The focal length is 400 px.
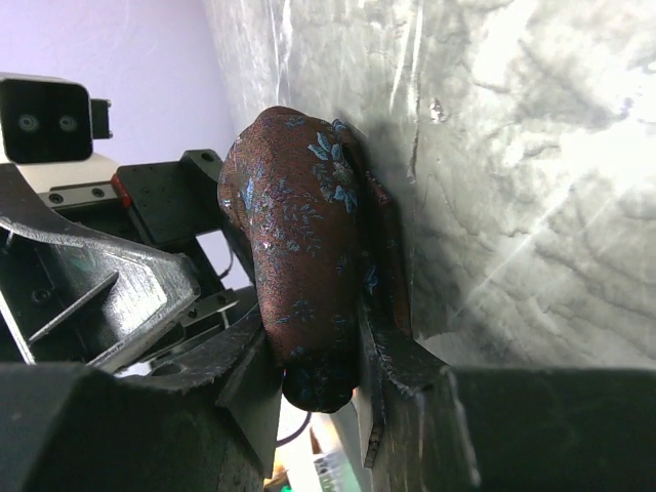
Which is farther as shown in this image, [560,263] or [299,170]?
[299,170]

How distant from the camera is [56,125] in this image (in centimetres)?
21.2

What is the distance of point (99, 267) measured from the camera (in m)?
0.14

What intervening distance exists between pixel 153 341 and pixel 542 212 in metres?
0.13

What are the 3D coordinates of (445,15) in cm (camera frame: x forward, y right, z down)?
(7.9, 2.2, -4.5)

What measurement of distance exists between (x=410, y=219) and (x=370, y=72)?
0.147ft

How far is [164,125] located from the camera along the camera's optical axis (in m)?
0.59

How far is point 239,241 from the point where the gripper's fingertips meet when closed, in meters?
0.09

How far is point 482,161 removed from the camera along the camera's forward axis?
0.267 feet

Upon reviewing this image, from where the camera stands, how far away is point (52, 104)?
207 millimetres

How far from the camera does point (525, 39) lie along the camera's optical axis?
0.06 metres

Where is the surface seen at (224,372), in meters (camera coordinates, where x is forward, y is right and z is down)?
(0.071, -0.020, 0.023)

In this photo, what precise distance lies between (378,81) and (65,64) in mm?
572

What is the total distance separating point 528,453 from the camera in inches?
1.13

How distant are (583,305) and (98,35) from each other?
0.63 m

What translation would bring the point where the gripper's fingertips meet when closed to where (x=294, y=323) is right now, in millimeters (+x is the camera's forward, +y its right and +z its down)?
(-46, -5, 2)

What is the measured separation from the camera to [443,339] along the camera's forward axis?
124 mm

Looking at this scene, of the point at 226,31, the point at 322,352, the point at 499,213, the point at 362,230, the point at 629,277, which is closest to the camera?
the point at 629,277

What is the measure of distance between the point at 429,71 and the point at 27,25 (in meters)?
0.60

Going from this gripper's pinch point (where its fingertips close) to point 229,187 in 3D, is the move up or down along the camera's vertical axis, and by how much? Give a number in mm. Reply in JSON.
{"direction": "up", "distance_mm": 37}

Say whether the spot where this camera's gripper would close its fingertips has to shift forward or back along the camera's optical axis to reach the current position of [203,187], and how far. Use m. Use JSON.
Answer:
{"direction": "forward", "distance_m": 0.087}

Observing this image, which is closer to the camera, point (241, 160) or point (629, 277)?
point (629, 277)

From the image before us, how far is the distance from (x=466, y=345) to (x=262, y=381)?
0.06 meters

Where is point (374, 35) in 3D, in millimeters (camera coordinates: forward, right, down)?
(108, 10, -56)

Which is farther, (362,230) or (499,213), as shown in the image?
(362,230)

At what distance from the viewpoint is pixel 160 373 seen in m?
0.07

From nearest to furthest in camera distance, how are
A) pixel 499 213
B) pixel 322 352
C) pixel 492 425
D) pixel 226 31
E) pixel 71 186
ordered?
pixel 492 425
pixel 499 213
pixel 322 352
pixel 71 186
pixel 226 31
